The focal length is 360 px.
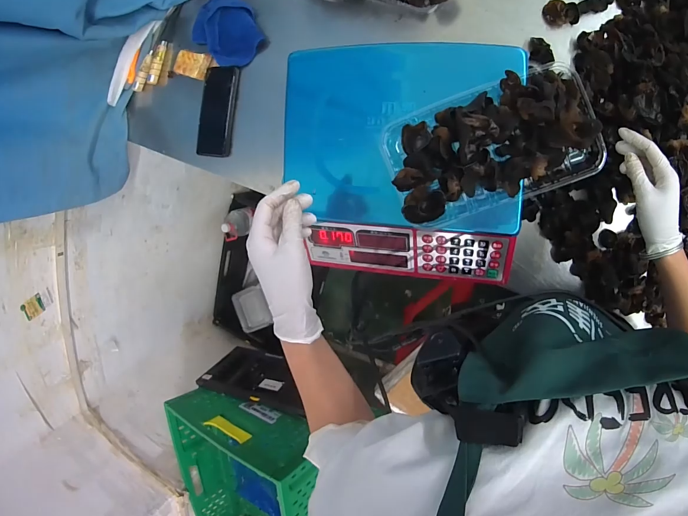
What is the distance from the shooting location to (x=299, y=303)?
33.3 cm

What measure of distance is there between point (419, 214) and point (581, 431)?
0.873 feet

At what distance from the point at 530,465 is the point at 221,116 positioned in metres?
0.636

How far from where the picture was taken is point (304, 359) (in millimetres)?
345

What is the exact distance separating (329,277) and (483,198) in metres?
1.163

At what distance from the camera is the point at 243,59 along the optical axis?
1.762 feet

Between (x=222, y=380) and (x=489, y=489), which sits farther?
(x=222, y=380)

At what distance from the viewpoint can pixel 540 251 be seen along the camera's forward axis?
1.519 feet

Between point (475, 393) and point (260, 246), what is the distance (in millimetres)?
231

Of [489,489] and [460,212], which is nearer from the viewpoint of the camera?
[489,489]

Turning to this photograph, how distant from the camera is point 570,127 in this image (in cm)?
30.2

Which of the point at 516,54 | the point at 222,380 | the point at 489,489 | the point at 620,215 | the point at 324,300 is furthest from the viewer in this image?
the point at 324,300

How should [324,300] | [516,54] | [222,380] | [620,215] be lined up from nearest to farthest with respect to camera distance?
[516,54], [620,215], [222,380], [324,300]

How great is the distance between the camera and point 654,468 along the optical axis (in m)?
0.128

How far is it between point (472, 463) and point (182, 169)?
3.565 feet

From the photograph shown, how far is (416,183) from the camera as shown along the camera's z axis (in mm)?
369

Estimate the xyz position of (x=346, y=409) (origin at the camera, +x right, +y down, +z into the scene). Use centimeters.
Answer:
(0.0, 15.8, 35.7)

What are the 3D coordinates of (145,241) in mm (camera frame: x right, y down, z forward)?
(-604, -43, 983)

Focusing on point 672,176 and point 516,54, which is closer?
point 672,176

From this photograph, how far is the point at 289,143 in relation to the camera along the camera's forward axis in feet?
1.445

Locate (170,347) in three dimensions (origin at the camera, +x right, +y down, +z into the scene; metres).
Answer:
(-0.676, 0.347, 1.259)

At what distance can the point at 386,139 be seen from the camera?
1.251 feet

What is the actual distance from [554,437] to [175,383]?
1.388 m
